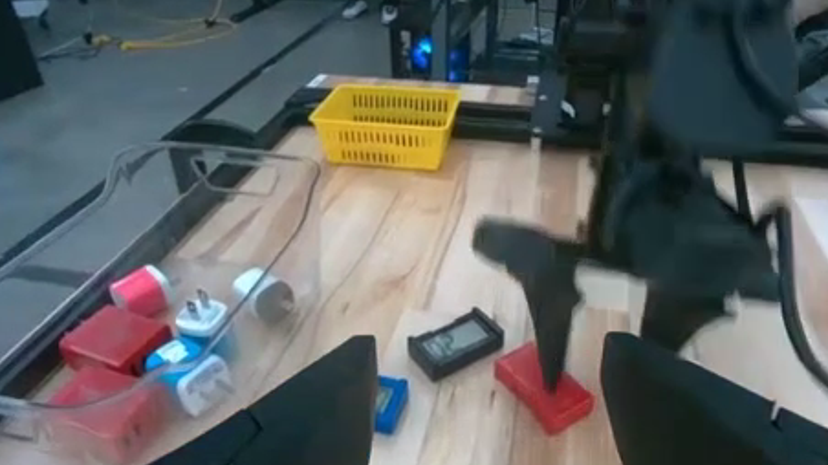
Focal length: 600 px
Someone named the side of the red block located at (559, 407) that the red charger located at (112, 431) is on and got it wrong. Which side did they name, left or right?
right
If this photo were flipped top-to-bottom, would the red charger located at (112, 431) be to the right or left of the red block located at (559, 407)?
left
